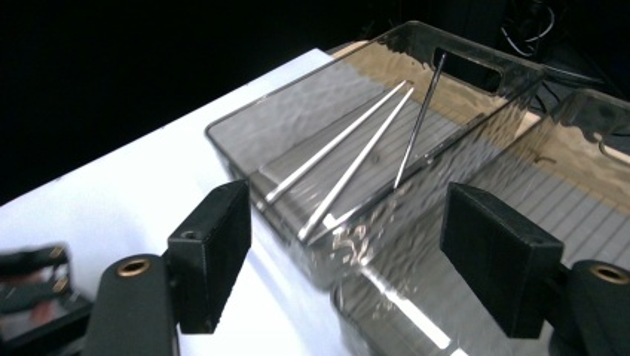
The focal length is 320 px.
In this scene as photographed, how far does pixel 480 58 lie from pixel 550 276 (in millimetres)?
298

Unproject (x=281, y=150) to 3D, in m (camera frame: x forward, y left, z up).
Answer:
(0.345, 0.035, 0.029)

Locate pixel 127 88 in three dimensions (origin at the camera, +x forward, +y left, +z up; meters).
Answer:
(1.070, 0.625, 0.300)

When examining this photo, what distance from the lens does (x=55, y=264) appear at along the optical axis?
0.21 metres

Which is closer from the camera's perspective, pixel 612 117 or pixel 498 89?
pixel 612 117

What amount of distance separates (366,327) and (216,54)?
119.8cm

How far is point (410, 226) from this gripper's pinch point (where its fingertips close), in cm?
9.6

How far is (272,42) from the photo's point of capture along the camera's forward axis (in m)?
1.32

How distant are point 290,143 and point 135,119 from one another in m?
1.03

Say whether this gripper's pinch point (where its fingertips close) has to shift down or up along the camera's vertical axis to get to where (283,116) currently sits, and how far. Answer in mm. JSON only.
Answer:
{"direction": "up", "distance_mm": 68}

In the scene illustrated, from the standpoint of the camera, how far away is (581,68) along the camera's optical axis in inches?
52.35

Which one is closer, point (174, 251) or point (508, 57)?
point (174, 251)

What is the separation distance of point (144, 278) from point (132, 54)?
1.19m

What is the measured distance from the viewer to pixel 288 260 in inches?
10.63

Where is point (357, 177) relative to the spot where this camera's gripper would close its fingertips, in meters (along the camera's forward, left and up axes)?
(0.204, -0.033, 0.007)

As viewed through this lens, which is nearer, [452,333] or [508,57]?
[452,333]

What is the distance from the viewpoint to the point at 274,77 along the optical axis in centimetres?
44.7

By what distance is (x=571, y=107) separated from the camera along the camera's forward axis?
260 mm

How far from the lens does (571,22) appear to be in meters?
1.31

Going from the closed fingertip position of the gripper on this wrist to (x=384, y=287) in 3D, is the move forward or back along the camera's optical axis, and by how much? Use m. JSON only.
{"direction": "forward", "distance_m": 0.122}

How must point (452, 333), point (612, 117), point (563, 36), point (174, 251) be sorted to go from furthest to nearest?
point (563, 36)
point (612, 117)
point (452, 333)
point (174, 251)

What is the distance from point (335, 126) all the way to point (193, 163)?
0.535 ft

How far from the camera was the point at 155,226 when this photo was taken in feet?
1.02

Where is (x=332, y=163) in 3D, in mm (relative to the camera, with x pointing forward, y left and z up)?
(331, -18, 14)

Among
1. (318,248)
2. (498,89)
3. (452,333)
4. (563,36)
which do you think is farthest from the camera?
(563,36)

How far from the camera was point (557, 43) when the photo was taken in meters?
1.36

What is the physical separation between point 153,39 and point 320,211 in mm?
1028
